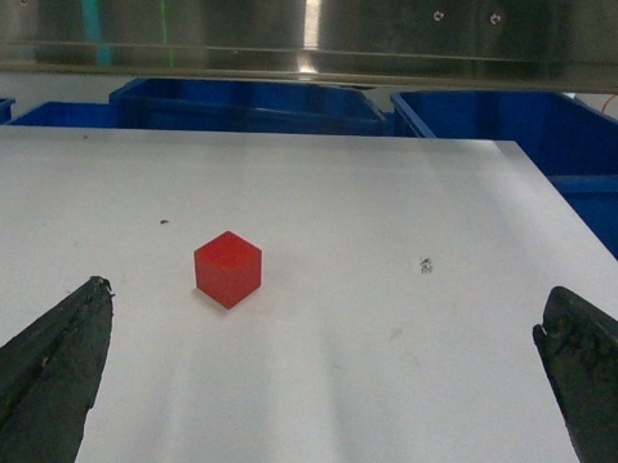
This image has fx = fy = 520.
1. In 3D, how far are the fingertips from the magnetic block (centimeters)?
26.2 centimeters
